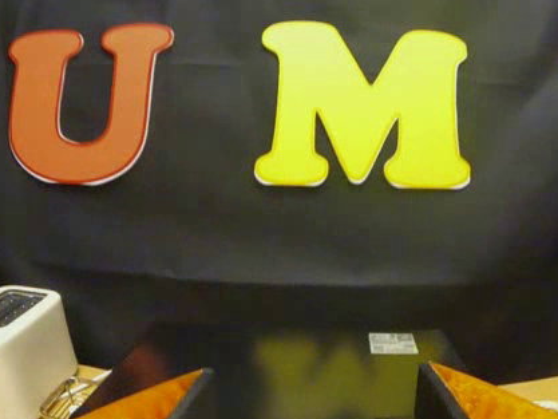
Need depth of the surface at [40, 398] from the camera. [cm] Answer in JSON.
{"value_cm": 43}
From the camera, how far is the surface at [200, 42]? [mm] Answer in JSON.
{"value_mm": 579}
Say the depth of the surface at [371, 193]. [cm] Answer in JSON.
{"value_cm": 57}
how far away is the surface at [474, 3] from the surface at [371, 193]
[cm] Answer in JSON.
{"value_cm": 40}
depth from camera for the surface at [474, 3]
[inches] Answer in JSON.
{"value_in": 22}
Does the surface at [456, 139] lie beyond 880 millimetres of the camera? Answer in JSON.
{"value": false}
